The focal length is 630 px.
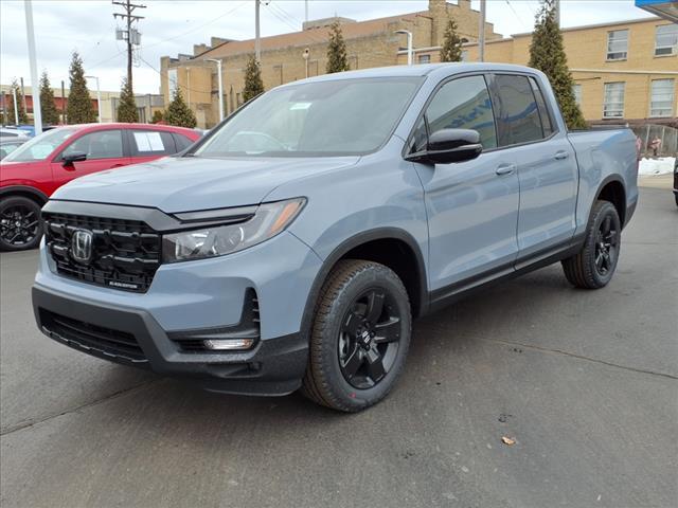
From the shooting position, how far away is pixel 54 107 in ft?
185

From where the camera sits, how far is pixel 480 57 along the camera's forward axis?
73.3ft

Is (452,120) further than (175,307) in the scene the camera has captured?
Yes

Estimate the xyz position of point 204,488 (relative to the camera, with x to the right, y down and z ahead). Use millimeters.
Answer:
(-575, 1007, 2701)

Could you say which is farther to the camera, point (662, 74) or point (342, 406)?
point (662, 74)

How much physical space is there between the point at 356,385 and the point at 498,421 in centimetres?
75

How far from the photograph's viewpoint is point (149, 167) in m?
3.58

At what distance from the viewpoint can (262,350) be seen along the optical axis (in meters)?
2.73

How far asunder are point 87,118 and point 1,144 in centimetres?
3568

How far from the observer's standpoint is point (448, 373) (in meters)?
3.85

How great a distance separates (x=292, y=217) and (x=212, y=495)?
123cm

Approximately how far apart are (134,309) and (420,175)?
1664 mm

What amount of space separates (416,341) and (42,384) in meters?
2.44

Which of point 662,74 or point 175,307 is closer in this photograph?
point 175,307

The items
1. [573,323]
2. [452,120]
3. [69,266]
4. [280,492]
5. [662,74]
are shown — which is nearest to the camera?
[280,492]

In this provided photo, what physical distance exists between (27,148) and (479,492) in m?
8.72

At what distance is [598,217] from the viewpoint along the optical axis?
5.24 metres

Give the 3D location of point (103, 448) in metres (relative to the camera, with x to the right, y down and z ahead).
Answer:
(-1.15, 0.95, 3.08)

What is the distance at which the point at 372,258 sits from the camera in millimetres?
3508

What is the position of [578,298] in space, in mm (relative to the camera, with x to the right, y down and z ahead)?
(2050, 385, 5375)

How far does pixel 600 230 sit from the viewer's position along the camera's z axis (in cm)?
543

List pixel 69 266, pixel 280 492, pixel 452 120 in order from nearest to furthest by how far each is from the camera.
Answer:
1. pixel 280 492
2. pixel 69 266
3. pixel 452 120

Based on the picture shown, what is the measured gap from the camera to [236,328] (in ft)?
8.88
